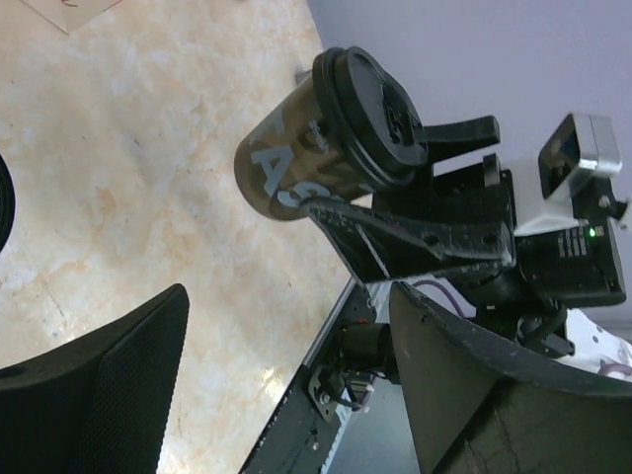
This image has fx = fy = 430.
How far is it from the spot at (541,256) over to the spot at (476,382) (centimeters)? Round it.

27

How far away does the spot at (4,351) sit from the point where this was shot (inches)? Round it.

10

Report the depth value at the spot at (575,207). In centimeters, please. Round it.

26

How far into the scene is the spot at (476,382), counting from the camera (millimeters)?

82

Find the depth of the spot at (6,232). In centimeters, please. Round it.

20

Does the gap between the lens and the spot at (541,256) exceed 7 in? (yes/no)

yes

